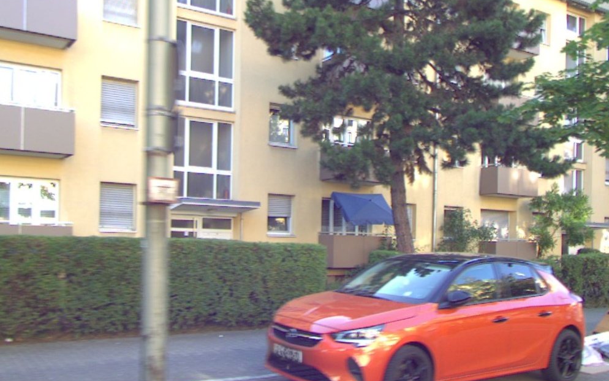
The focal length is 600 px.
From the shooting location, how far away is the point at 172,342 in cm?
825

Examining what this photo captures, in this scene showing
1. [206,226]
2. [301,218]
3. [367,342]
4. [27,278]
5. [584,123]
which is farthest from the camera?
[301,218]

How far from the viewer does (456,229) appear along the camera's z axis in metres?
23.7

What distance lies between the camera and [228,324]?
1000cm

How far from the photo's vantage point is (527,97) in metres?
11.9

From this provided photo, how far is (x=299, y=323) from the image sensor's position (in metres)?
5.84

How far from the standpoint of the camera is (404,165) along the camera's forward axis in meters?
15.0

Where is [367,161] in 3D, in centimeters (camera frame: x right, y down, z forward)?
(141, -63, 1409)

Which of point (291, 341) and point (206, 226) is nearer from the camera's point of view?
point (291, 341)

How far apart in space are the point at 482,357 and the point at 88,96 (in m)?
12.8

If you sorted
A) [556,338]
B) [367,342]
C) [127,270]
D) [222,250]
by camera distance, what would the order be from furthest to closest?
[222,250]
[127,270]
[556,338]
[367,342]

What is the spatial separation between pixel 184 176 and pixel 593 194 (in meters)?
20.8

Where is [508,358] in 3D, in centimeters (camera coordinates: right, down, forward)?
(220, 176, 671)

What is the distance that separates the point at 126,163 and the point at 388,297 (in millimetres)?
11796

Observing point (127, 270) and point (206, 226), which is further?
point (206, 226)

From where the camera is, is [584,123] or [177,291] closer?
[177,291]

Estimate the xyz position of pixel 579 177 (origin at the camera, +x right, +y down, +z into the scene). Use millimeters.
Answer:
(12673, -534, 29785)

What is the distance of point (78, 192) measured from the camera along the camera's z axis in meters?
15.5

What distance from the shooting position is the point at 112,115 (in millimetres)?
16392

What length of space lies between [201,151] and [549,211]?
1614 centimetres

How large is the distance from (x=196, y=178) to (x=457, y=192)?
1031cm

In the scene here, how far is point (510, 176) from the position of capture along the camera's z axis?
24.8 metres

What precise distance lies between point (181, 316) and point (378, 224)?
13.2 metres
